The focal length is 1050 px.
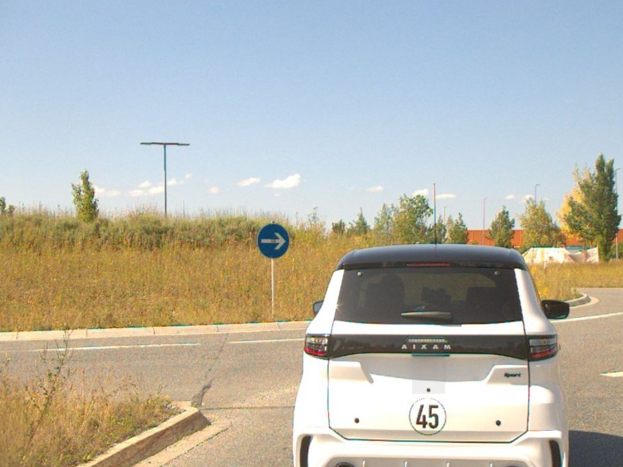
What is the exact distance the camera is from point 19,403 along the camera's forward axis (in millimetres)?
7537

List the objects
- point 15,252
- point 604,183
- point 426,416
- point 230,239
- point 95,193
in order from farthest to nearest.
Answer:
point 604,183, point 95,193, point 230,239, point 15,252, point 426,416

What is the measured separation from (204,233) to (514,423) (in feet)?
63.6

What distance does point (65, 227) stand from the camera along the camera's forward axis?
23.4 m

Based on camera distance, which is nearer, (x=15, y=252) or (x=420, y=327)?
(x=420, y=327)

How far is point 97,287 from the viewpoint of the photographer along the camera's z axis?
19.6m

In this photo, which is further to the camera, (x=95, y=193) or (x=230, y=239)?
(x=95, y=193)

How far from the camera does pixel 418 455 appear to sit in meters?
5.39

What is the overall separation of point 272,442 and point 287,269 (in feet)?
46.1

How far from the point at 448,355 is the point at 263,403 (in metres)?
4.34

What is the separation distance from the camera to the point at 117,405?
27.3 feet

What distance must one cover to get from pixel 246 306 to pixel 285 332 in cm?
164

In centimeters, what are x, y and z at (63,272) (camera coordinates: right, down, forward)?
(-480, 71, 2020)

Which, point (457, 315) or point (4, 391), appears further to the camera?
point (4, 391)

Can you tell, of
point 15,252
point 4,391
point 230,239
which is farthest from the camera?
point 230,239

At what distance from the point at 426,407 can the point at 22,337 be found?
11.2 m

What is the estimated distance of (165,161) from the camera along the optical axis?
5425 centimetres

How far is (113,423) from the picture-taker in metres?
7.64

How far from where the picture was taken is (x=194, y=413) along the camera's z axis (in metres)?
8.32

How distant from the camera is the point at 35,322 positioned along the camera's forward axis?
16.4 metres

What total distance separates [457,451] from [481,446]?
129 mm

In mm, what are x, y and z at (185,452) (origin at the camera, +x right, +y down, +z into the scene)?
(-890, 1472, 7359)

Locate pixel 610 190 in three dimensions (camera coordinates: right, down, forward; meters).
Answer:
(17.97, -2.45, 63.08)
